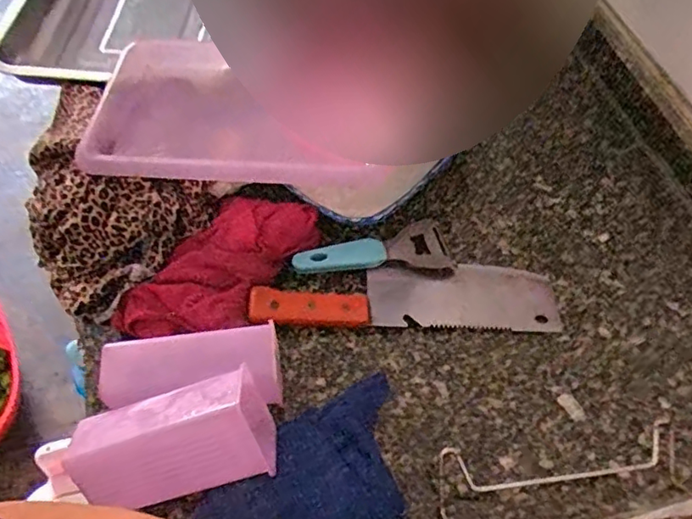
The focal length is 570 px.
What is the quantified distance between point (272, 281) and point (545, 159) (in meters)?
0.315

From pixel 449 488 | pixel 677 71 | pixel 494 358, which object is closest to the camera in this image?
pixel 449 488

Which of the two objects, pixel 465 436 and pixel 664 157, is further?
pixel 664 157

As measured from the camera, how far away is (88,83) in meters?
0.581

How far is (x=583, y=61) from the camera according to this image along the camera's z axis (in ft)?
2.115

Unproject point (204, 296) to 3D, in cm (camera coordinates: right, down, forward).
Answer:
(-11.7, 3.1, 47.5)

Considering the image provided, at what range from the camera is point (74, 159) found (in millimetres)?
496

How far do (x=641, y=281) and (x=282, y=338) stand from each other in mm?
333

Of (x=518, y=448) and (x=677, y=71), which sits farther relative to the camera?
(x=677, y=71)

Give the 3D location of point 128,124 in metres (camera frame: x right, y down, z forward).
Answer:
(-0.219, -0.136, 0.578)

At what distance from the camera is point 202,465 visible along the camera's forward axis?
375mm

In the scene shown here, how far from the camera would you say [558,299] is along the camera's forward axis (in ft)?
1.675

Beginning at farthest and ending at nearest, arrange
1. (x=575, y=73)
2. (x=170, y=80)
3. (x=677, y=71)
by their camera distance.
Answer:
1. (x=677, y=71)
2. (x=575, y=73)
3. (x=170, y=80)

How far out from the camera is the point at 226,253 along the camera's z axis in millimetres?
482

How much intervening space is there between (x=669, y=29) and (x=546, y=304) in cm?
41.4

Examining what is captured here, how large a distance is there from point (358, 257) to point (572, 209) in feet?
0.736

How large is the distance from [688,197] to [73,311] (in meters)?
0.589

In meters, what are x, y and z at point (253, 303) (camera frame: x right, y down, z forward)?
(-0.076, 0.036, 0.470)

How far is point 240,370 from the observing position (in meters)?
0.385

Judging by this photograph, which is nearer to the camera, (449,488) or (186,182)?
(449,488)

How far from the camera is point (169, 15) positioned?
719mm

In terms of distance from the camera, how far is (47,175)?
0.528m

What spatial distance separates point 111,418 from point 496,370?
0.298 meters
